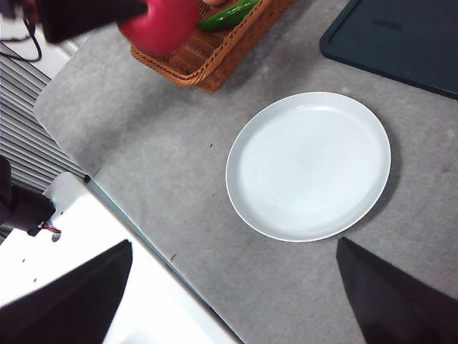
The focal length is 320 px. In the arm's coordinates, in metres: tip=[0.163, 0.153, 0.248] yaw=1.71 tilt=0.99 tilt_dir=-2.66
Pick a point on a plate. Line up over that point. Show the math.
Plate: at (309, 167)
Where the gripper would land: (343, 317)
Gap right in the picture: about -0.011 m
Gap up in the picture: about 0.157 m
Picture right, in the arm's axes = (cos(yaw), sin(yaw)) = (cos(1.71), sin(1.71)) = (-0.139, 0.990)
Picture up, in the arm's axes = (-sin(yaw), cos(yaw)) = (-0.990, -0.139)
Move = gap right * picture right + gap up * picture up = -0.011 * (-0.139, 0.990) + 0.157 * (-0.990, -0.139) = (-0.154, -0.033) m
New position = tip + move = (0.163, 0.153) + (-0.154, -0.033) = (0.009, 0.120) m
Distance to move = sqrt((-0.154)^2 + (-0.033)^2) = 0.157 m
Lined up before the move (within 0.02 m)? 0.157 >= 0.02, so no
